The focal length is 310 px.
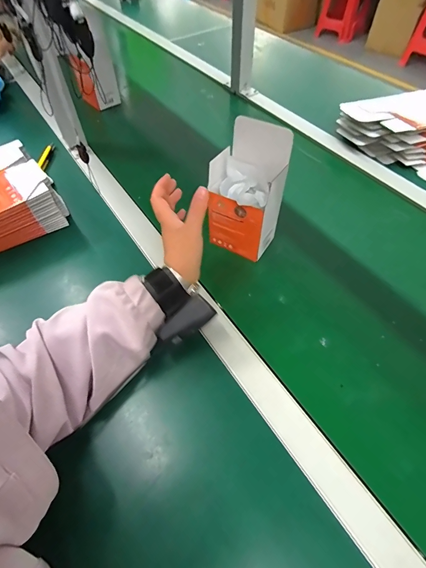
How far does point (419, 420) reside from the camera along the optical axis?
35.5 cm

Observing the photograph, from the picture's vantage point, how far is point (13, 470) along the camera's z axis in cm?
19.2

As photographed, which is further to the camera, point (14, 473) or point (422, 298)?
point (422, 298)

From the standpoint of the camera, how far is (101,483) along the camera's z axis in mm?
343

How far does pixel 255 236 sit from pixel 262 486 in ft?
1.354

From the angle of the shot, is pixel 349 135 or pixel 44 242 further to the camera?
pixel 349 135

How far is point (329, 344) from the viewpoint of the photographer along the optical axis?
0.407 m

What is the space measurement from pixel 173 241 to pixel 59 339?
16.5 centimetres

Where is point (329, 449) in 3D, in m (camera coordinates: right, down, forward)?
(0.128, 0.182, 0.345)

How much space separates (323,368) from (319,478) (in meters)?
0.120

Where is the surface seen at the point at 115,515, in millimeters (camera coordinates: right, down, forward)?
(-105, 249, 332)

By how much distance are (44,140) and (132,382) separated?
0.627m

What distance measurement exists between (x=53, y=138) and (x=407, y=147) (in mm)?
727

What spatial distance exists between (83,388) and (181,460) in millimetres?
374

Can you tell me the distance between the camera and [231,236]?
18.76 inches

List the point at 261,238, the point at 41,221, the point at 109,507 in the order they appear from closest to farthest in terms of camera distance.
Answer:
the point at 109,507 < the point at 261,238 < the point at 41,221

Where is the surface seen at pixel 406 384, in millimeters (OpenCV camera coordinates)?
(231, 121, 378)

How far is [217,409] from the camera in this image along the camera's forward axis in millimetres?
647

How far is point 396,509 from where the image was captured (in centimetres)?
30.5

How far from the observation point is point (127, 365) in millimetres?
350

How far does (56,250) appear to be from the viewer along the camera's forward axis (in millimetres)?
517

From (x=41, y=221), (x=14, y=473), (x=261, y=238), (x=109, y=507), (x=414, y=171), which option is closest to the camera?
(x=14, y=473)
